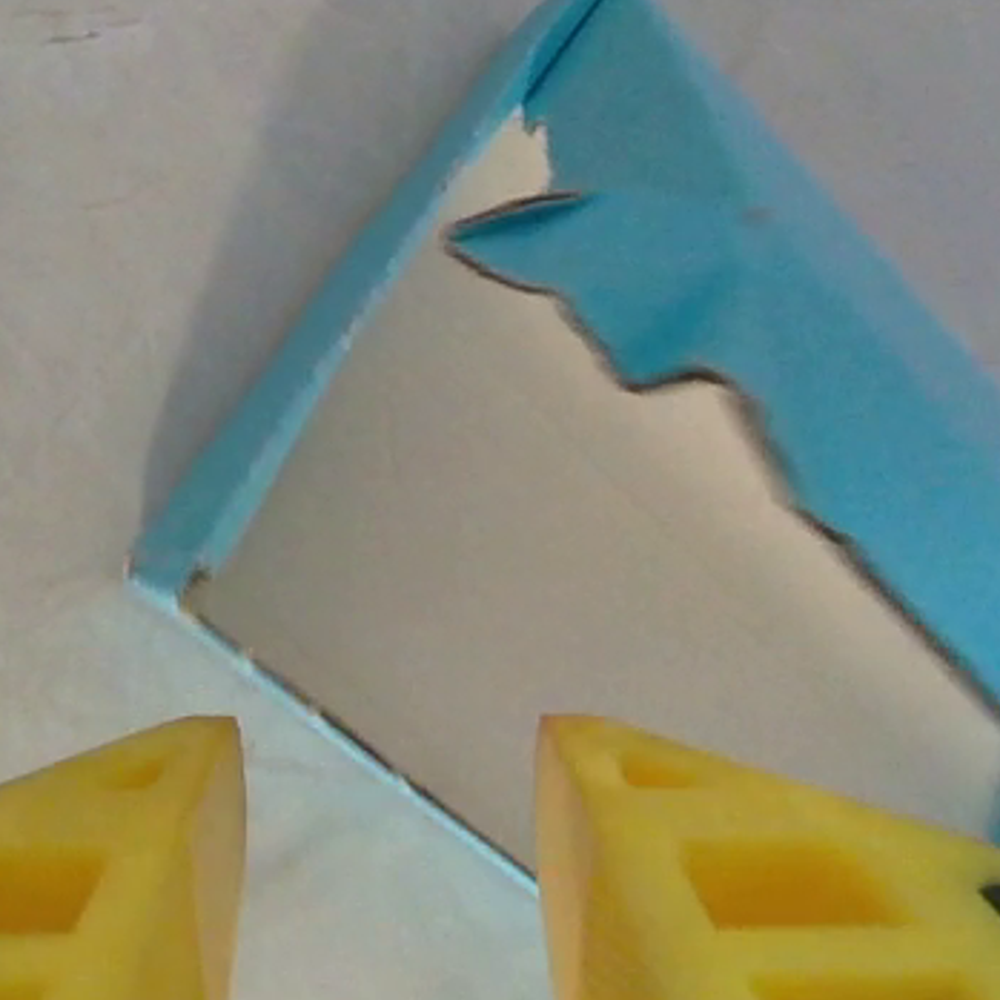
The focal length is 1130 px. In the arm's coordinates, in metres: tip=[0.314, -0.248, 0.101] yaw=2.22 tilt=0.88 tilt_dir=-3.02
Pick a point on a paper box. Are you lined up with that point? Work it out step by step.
Paper box: pixel (611, 436)
Where the gripper would land if it went straight down: (96, 737)
Error right in the image ≈ 0.096 m
Error up in the image ≈ 0.052 m
Image right, in the arm's axes = (cos(yaw), sin(yaw)) = (cos(2.22), sin(2.22)) = (-0.605, 0.797)
Image up, in the arm's axes = (-sin(yaw), cos(yaw)) = (-0.797, -0.605)
Move = error right * image right + error up * image up = 0.096 * (-0.605, 0.797) + 0.052 * (-0.797, -0.605) = (-0.100, 0.045) m
Target = tip + move = (0.314, -0.248) + (-0.100, 0.045) = (0.214, -0.203) m
Length of the move = sqrt((-0.100)^2 + 0.045^2) = 0.110 m
Lined up (within 0.02 m)? 0.110 >= 0.02, so no
